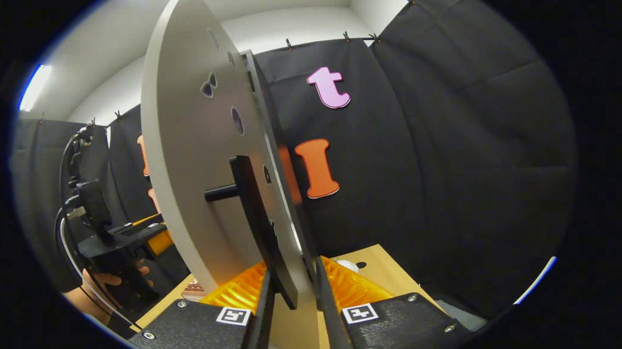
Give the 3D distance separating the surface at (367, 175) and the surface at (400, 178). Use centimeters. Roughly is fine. approximately 16 cm
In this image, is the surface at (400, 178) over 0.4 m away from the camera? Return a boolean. true
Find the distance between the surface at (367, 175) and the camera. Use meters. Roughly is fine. approximately 0.73 m
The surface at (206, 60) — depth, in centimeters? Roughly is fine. approximately 14 cm
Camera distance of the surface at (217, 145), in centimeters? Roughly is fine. approximately 14 cm
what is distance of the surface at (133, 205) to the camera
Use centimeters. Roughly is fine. approximately 60 cm
